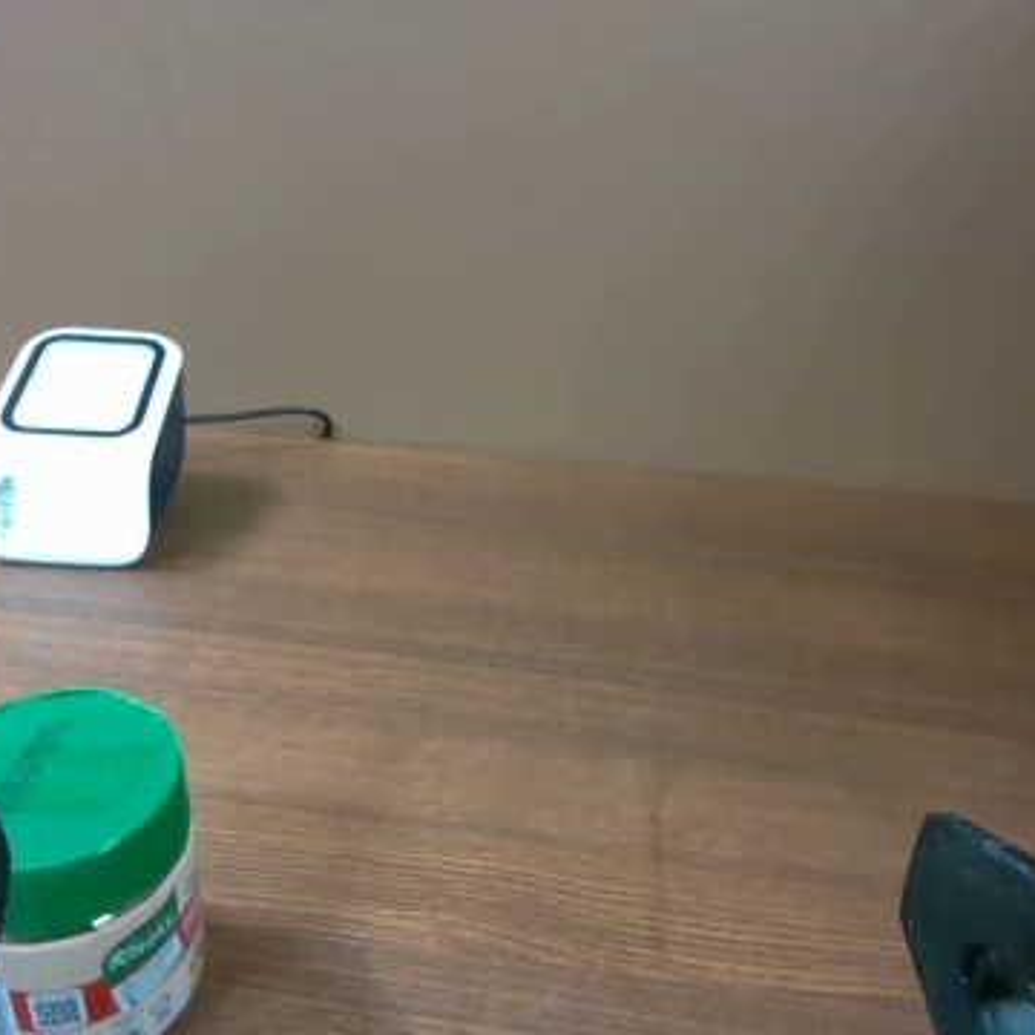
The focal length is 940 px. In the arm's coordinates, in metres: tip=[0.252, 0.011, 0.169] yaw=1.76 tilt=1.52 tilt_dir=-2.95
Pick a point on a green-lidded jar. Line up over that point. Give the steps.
Green-lidded jar: pixel (58, 846)
Spot straight below the gripper: below the picture
Error right in the picture: about -0.084 m
Error up in the picture: about 0.082 m
Picture right, in the arm's axes = (cos(yaw), sin(yaw)) = (cos(1.76), sin(1.76)) = (-0.188, 0.982)
Picture up, in the arm's axes = (-sin(yaw), cos(yaw)) = (-0.982, -0.188)
Move = error right * picture right + error up * picture up = -0.084 * (-0.188, 0.982) + 0.082 * (-0.982, -0.188) = (-0.065, -0.098) m
Goal = tip + move = (0.252, 0.011) + (-0.065, -0.098) = (0.187, -0.087) m
Length of the move = sqrt((-0.065)^2 + (-0.098)^2) = 0.118 m
Already lined up (within 0.02 m)? 0.118 >= 0.02, so no
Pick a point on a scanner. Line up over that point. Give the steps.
Scanner: pixel (79, 452)
Spot straight below the gripper: below the picture
Error right in the picture: about -0.180 m
Error up in the picture: about 0.348 m
Picture right, in the arm's axes = (cos(yaw), sin(yaw)) = (cos(1.76), sin(1.76)) = (-0.188, 0.982)
Picture up, in the arm's axes = (-sin(yaw), cos(yaw)) = (-0.982, -0.188)
Move = error right * picture right + error up * picture up = -0.180 * (-0.188, 0.982) + 0.348 * (-0.982, -0.188) = (-0.308, -0.242) m
Goal = tip + move = (0.252, 0.011) + (-0.308, -0.242) = (-0.056, -0.231) m
Length of the move = sqrt((-0.308)^2 + (-0.242)^2) = 0.392 m
Already lined up (within 0.02 m)? 0.392 >= 0.02, so no
